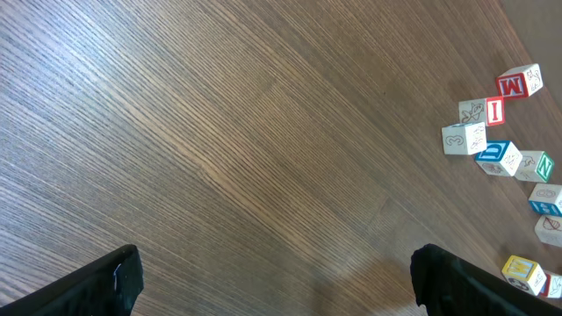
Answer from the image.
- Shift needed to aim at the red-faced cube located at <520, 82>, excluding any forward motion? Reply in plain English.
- 27.6 cm right and 0.7 cm up in the end effector's frame.
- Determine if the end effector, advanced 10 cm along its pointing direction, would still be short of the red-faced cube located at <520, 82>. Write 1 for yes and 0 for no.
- 1
